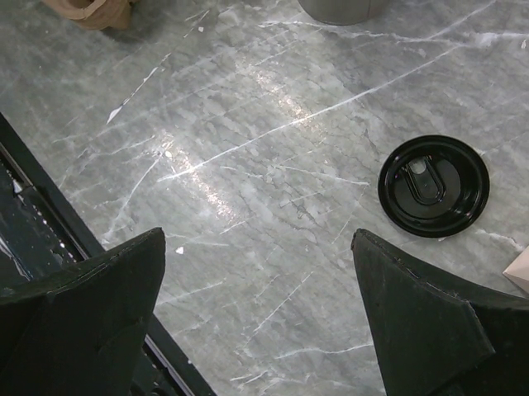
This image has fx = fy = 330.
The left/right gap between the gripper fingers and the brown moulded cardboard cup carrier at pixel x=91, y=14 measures 171 mm left.
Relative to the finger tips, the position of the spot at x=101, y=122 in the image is higher.
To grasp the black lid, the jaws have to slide right.
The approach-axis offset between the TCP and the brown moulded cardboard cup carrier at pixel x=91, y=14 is 254 mm.
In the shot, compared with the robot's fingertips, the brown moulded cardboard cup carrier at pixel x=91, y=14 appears higher.
